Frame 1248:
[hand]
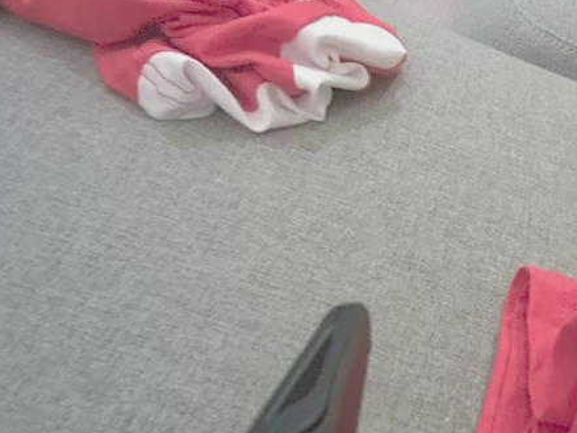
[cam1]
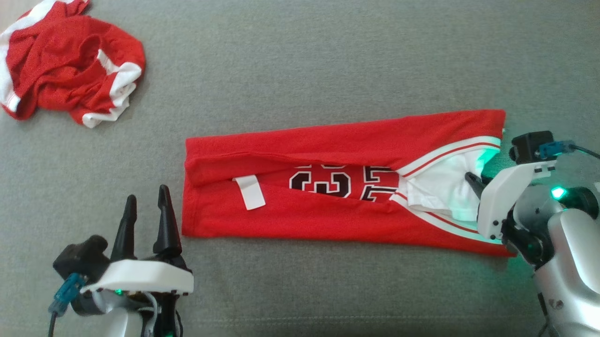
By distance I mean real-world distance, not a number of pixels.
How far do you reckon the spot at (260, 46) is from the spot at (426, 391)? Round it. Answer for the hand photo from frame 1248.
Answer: Around 6 inches, point to point.
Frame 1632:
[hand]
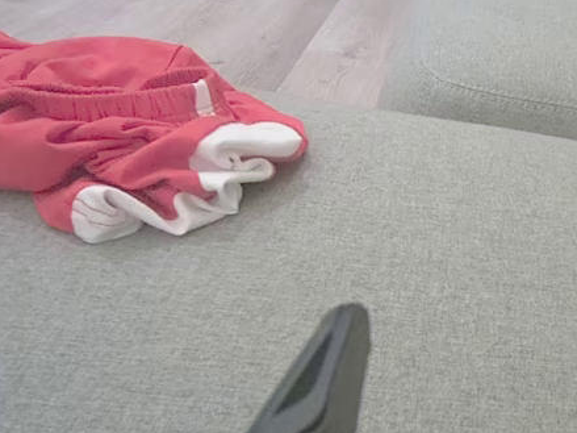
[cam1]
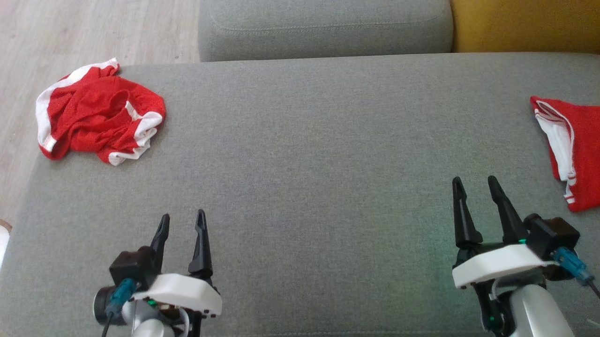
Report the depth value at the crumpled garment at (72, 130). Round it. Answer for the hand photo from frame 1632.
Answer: Close to 13 inches.
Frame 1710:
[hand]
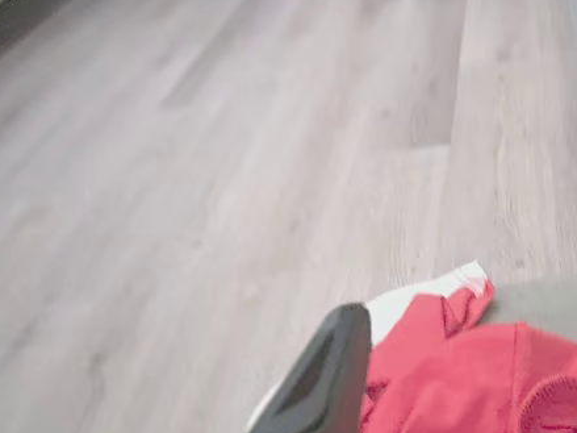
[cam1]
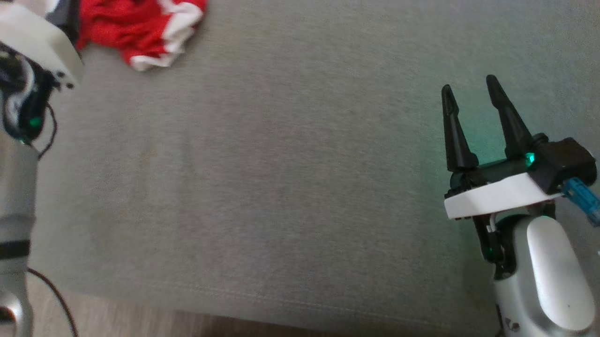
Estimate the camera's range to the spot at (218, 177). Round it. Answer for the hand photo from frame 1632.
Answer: It's about 12 inches away.
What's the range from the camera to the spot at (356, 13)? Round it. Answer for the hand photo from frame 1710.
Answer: 73 inches.
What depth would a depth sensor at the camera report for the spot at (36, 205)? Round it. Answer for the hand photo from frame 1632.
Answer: Roughly 13 inches.
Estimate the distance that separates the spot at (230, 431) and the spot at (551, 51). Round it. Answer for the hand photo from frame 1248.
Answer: About 19 inches.
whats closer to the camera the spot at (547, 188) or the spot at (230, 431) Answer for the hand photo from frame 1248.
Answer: The spot at (230, 431) is closest.
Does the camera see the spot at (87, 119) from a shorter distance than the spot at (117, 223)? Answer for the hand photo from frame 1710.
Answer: no
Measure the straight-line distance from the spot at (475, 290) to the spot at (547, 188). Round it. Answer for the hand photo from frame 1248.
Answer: Looks like 3 inches.
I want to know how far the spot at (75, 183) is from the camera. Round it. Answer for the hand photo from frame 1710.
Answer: Approximately 61 inches.
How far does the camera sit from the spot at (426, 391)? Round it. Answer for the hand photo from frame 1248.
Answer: It's about 7 inches away.
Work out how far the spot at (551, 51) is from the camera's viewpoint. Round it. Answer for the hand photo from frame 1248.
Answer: Looks like 21 inches.
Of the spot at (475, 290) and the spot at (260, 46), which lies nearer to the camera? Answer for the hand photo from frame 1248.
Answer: The spot at (475, 290) is the nearer one.
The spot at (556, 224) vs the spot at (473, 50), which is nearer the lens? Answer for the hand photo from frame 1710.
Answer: the spot at (556, 224)
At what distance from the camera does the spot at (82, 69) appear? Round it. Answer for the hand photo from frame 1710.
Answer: The camera is 84 inches from the spot at (82, 69).
